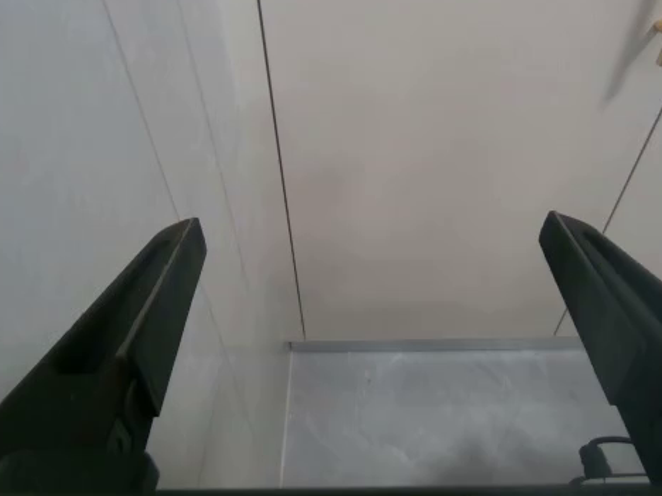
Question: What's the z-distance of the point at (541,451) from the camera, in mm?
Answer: 697 millimetres

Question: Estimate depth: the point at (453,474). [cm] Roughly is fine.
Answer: 68 centimetres

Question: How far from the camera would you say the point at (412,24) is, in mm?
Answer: 383 millimetres

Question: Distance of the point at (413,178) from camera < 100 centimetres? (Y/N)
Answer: Y

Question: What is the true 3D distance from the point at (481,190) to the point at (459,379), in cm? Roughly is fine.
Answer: 41 centimetres

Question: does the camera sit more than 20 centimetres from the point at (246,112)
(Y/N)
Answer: Y

